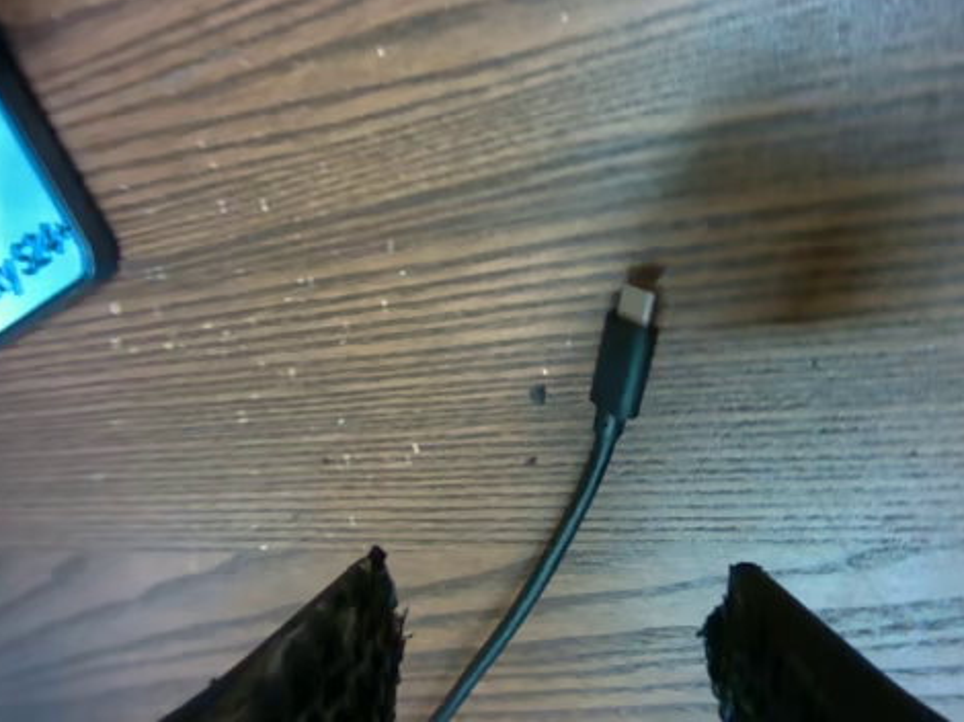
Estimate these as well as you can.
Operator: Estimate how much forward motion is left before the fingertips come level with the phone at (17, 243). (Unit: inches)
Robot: Around 3.9 in.
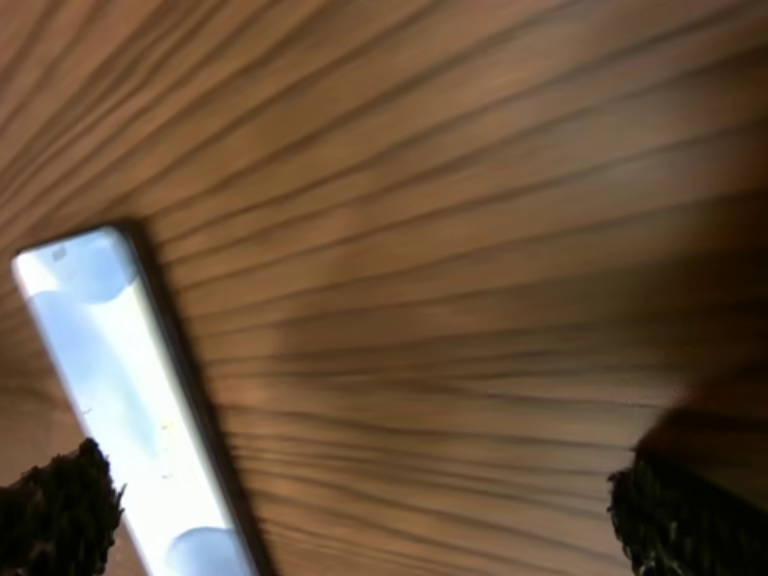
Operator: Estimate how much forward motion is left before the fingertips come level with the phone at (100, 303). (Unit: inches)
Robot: Around 2.7 in.
